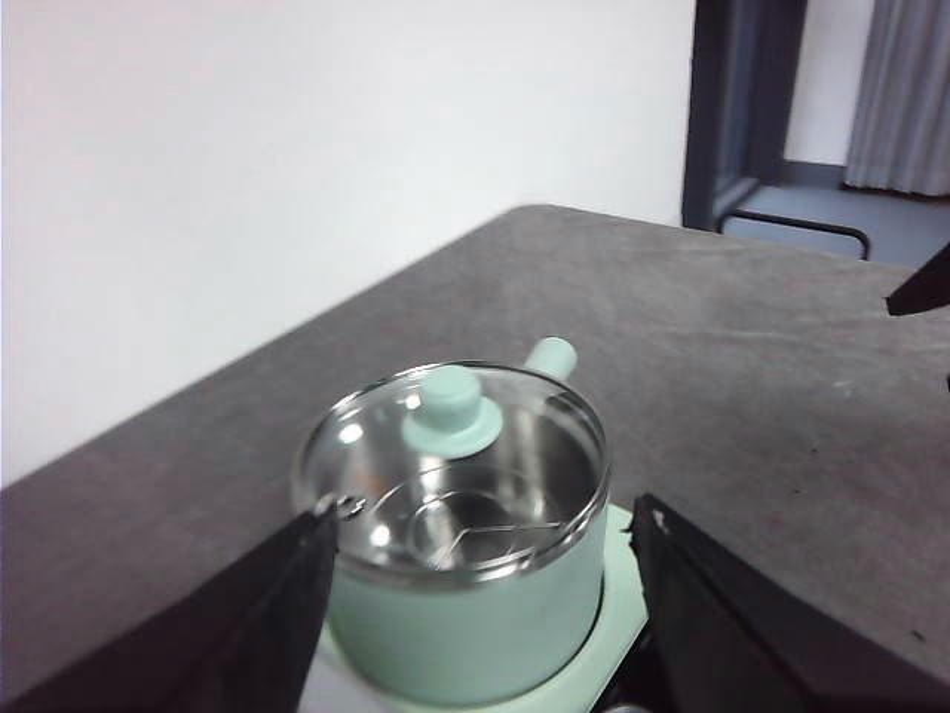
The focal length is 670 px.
Is 8 cm more than the distance from the fingertips to the mint-green knob at column 456, row 422? -> No
